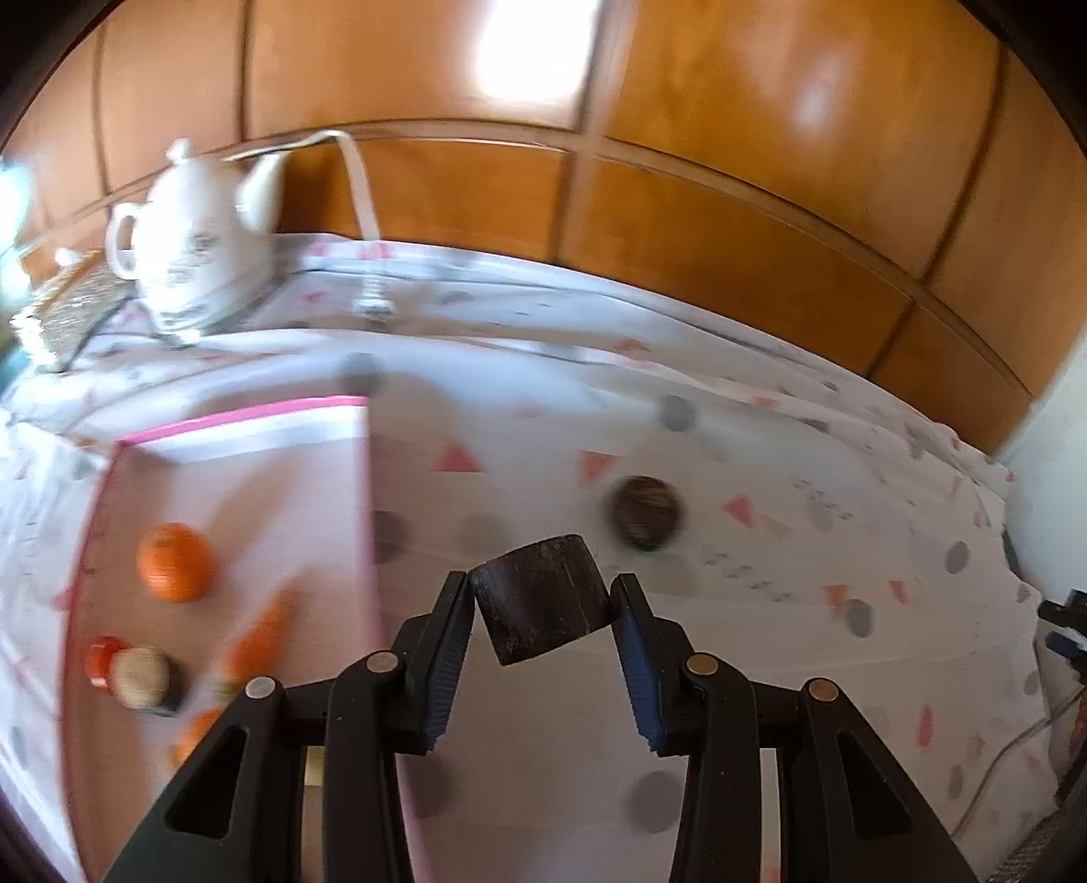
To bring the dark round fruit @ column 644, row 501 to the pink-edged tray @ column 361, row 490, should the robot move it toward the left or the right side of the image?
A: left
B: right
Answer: A: left
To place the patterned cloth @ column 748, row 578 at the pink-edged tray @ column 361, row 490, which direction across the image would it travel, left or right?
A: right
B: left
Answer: B: left
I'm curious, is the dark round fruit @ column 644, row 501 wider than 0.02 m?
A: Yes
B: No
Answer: A: Yes
